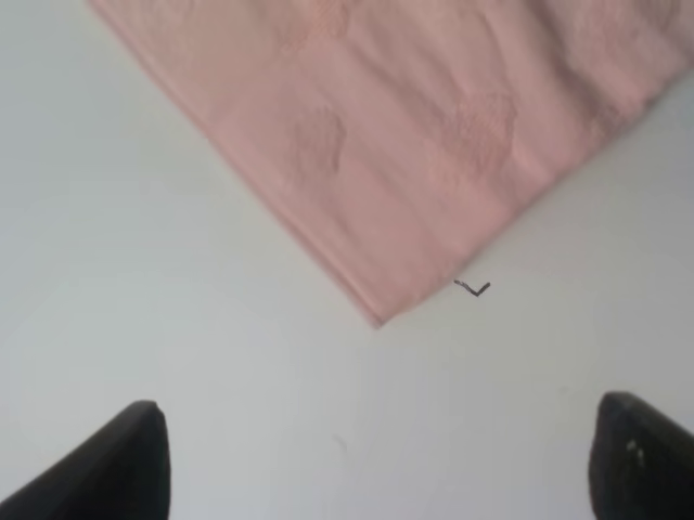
(1) From the viewpoint of this shot, is the pink towel located at (413, 140) under 8.2 in away? Reply YES or NO.
Solution: NO
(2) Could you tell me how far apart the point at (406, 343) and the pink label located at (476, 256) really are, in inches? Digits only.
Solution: No pink label in view
